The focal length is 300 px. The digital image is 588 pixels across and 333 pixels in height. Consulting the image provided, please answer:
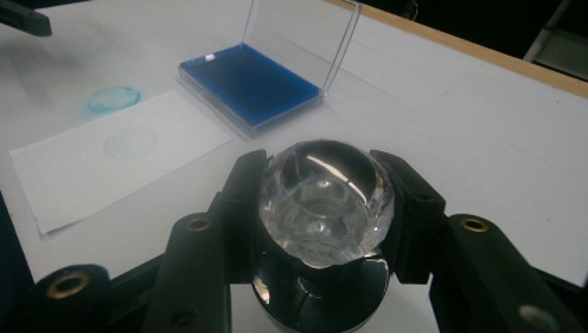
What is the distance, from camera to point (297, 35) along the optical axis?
31.4 centimetres

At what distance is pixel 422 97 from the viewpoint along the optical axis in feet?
1.07

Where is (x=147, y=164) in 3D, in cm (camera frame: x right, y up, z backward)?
(-11.6, 0.1, -23.9)

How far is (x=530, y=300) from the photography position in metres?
0.05

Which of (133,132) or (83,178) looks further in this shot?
(133,132)

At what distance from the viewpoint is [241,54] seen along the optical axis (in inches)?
13.53

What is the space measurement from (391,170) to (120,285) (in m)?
0.07

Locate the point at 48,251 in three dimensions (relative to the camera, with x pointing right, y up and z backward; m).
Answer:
(-0.150, -0.053, -0.184)

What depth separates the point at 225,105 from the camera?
279 millimetres

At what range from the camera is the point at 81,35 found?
0.39 meters

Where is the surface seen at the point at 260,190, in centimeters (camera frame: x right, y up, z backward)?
(-0.9, -0.7, -8.5)

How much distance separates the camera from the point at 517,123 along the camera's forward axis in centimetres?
30.4

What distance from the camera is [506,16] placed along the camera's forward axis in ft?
4.86

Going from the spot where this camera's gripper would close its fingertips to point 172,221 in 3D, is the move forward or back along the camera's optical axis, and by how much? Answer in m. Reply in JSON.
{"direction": "forward", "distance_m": 0.092}

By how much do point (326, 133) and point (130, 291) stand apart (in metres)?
0.23

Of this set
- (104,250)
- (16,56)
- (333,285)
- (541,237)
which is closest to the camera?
(333,285)

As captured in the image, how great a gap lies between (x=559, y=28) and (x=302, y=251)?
1789 mm

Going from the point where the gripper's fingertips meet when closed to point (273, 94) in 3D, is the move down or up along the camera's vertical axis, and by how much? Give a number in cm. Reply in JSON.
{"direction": "up", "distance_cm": 7.7}

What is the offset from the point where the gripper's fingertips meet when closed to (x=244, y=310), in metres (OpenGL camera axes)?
(-0.036, -0.073, -0.054)

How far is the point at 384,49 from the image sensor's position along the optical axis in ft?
1.33

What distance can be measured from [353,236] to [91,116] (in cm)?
29.4

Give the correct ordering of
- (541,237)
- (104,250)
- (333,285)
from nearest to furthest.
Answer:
(333,285), (104,250), (541,237)

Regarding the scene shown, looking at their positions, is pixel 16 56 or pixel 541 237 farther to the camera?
pixel 16 56

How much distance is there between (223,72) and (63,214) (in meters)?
0.19

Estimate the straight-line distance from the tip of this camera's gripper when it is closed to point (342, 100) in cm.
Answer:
21.9

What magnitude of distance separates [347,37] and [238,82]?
11.4 centimetres
